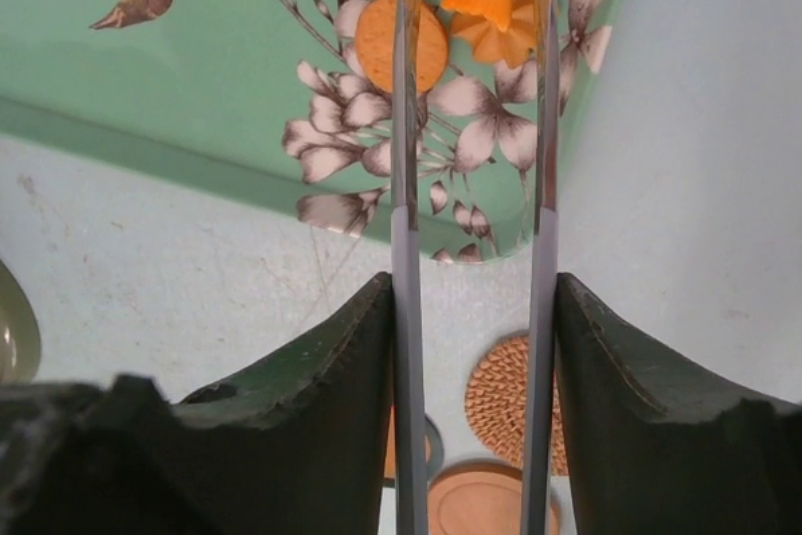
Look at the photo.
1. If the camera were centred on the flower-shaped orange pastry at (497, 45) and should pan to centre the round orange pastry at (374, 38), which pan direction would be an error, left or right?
right
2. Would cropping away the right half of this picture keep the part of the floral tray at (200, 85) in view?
yes
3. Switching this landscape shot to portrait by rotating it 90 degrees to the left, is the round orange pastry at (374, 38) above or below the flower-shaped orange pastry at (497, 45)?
below
